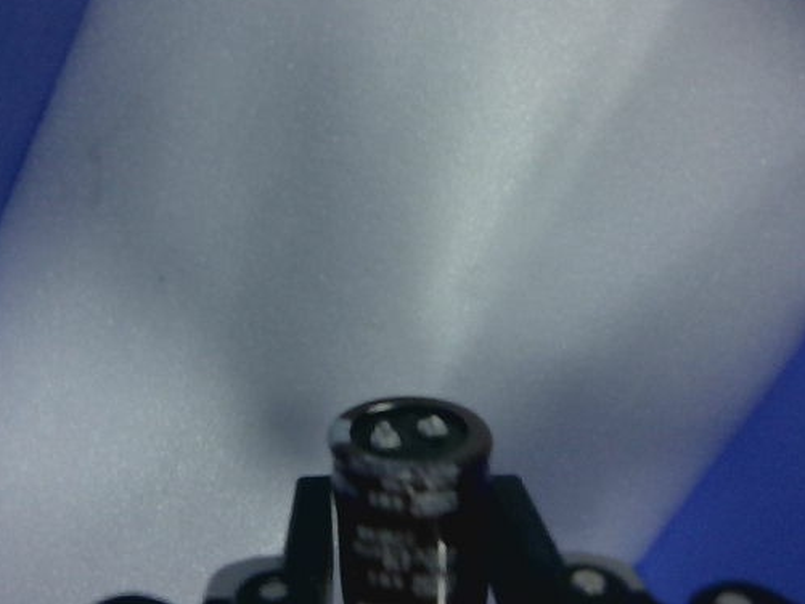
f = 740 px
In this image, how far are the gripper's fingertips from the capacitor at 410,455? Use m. 0.032m
